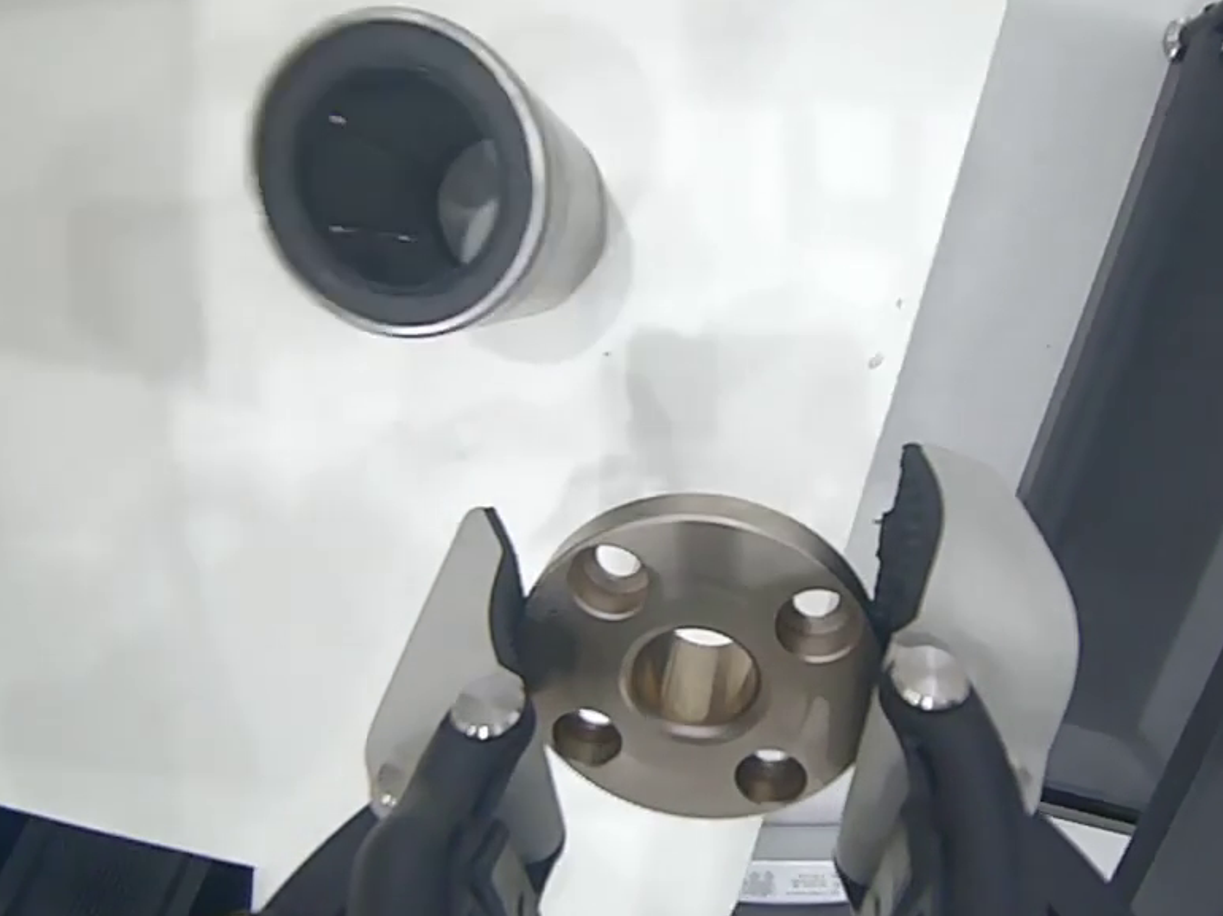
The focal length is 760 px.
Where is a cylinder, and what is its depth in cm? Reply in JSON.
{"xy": [391, 137], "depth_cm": 14.4}
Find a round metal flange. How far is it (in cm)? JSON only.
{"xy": [639, 654], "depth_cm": 11.2}
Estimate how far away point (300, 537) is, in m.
0.216
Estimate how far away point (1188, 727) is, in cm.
45.7
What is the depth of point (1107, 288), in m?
0.719
